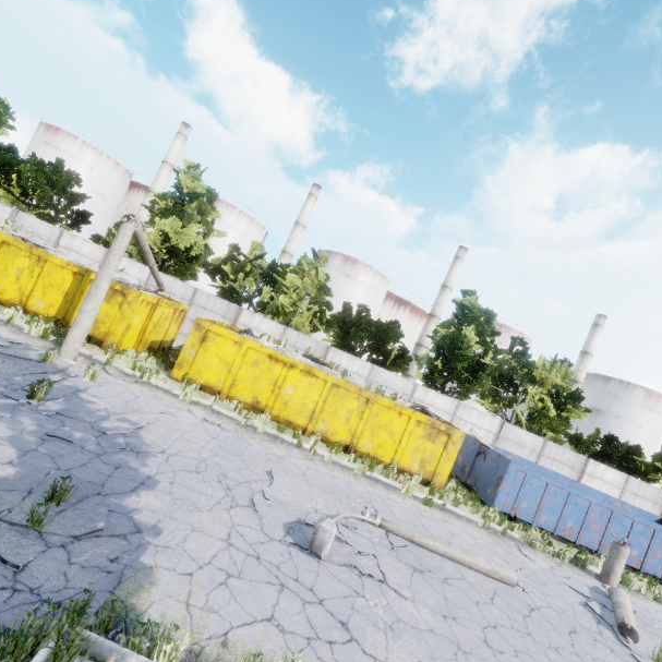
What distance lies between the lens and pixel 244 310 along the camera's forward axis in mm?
21221

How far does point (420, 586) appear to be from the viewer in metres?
6.80

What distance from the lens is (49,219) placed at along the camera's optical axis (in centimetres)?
2529

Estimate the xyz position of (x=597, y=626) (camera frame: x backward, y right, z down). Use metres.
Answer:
(-8.28, 6.39, 7.10)

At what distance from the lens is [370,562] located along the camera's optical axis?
682 cm

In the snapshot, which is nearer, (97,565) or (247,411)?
(97,565)

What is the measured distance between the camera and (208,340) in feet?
45.5

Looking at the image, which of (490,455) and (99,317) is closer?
(99,317)

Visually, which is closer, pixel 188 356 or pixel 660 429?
pixel 188 356

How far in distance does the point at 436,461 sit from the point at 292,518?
8512mm

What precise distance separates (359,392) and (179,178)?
20237 millimetres

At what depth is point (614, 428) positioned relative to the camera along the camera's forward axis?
2079 inches

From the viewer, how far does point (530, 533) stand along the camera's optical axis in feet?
43.9

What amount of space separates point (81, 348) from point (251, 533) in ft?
32.6

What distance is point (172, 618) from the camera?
13.2ft

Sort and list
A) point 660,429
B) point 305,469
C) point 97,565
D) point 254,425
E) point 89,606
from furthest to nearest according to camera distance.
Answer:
point 660,429 → point 254,425 → point 305,469 → point 97,565 → point 89,606

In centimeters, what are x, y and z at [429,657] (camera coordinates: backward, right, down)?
(-508, 144, 478)

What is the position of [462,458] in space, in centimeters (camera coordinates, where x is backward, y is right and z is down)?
(-1789, 680, 659)

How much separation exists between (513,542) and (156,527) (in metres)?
11.7

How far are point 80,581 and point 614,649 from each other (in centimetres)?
1059

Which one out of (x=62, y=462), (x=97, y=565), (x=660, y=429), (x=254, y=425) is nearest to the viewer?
(x=97, y=565)

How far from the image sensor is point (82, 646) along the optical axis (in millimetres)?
3111

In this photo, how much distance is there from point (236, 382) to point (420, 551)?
343 inches
